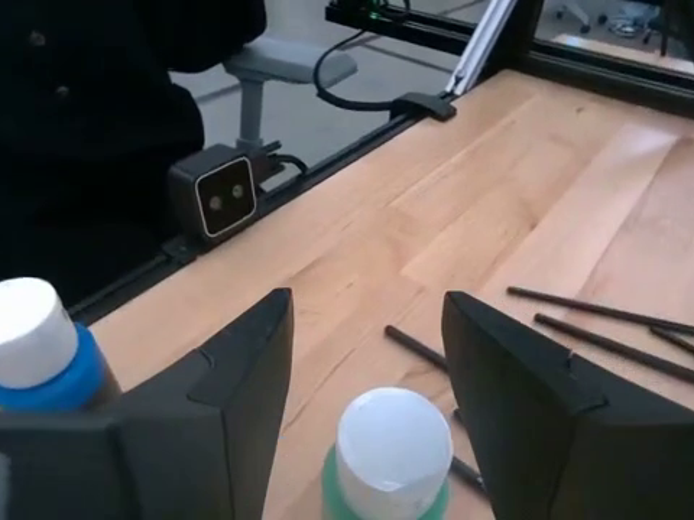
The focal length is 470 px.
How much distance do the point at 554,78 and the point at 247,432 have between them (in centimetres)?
57.5

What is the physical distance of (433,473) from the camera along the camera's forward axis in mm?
108

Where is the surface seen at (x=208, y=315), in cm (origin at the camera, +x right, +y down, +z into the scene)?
(-7.8, 3.2, 26.3)

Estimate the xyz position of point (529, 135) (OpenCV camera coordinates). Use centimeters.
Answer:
(16.9, -11.6, 43.7)

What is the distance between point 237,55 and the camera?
73.6 centimetres

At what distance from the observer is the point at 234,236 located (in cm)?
31.6

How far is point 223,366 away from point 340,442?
0.053 meters

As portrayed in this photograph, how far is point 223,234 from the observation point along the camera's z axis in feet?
0.992

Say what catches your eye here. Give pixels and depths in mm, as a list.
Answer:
- blue paint bottle (29, 351): 117 mm

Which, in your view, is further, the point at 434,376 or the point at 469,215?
the point at 469,215

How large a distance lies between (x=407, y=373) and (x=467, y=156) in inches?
9.13

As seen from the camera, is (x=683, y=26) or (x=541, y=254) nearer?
(x=541, y=254)

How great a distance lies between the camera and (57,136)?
552 millimetres

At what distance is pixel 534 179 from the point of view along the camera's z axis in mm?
380

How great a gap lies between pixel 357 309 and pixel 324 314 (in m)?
0.019

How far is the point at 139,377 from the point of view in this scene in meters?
0.231

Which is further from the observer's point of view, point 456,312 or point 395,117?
point 395,117

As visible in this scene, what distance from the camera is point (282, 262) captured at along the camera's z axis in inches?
11.72
